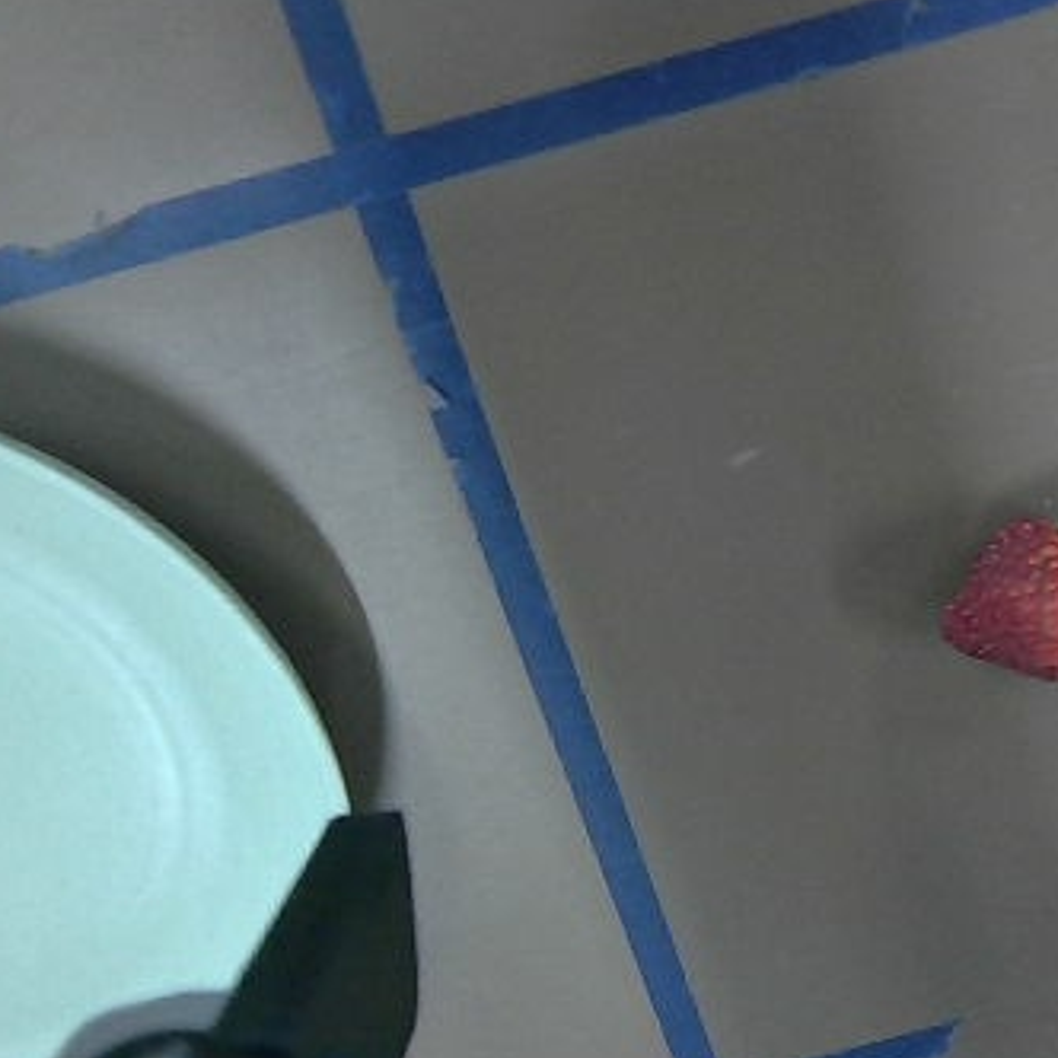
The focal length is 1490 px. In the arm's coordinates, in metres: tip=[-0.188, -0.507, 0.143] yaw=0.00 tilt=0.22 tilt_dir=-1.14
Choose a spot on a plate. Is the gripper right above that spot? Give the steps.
Plate: pixel (27, 791)
Going straight down, the gripper lands at: (754, 403)
Offset right in the picture ≈ -0.149 m
Offset up in the picture ≈ -0.072 m
Picture right, in the arm's axes = (cos(yaw), sin(yaw)) = (cos(0.00), sin(0.00)) = (1.000, 0.000)
Picture up, in the arm's axes = (-sin(yaw), cos(yaw)) = (0.000, 1.000)
Move = offset right × picture right + offset up × picture up = -0.149 × (1.000, 0.000) + (-0.072) × (0.000, 1.000) = (-0.149, -0.072) m
Goal = tip + move = (-0.188, -0.507) + (-0.149, -0.072) = (-0.337, -0.579) m
Length of the move = √((-0.149)² + (-0.072)²) = 0.165 m
Lined up (within 0.02 m)? 0.165 ≥ 0.02, so no
